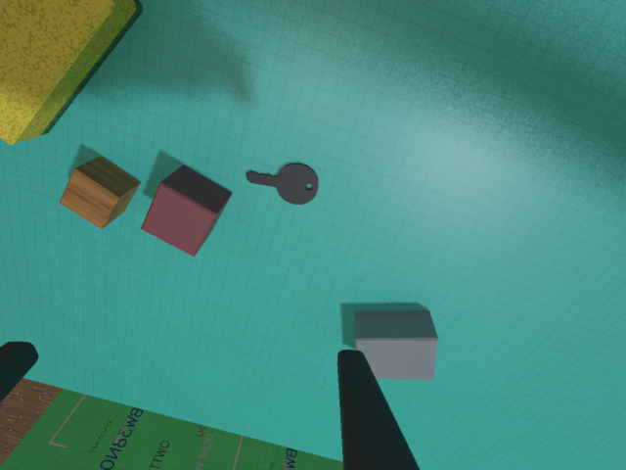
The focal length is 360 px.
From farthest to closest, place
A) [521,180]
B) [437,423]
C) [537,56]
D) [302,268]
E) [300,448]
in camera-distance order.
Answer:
[300,448] > [437,423] > [302,268] > [521,180] > [537,56]

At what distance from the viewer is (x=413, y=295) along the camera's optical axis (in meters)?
0.249

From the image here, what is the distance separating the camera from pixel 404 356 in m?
0.238

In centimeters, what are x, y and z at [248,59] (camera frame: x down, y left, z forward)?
(-9.1, 3.3, 18.5)

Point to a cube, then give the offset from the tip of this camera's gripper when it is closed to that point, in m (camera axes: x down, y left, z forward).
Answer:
(185, 210), offset (-0.042, 0.039, 0.106)

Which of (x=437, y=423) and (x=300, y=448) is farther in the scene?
(x=300, y=448)

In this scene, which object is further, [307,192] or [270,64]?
[307,192]

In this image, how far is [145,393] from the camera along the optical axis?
323 millimetres

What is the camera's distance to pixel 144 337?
28.9cm

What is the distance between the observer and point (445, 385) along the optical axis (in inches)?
11.38

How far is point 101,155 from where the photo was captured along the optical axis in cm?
21.7

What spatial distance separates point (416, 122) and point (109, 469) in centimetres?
62.9

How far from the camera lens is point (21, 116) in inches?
7.08

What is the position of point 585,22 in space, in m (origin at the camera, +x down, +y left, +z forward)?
(-0.100, -0.128, 0.167)

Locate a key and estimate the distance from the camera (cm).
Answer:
(290, 182), 21.3 cm

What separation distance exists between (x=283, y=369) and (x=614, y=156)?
264mm

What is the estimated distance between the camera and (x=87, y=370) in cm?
31.4

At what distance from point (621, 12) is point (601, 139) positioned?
2.33 inches

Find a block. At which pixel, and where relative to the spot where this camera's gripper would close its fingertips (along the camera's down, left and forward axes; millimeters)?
(397, 343), offset (42, -86, 146)

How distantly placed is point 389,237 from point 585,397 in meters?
0.217

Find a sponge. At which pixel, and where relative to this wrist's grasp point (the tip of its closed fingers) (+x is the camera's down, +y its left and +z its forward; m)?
[53, 57], offset (-0.111, 0.090, 0.079)
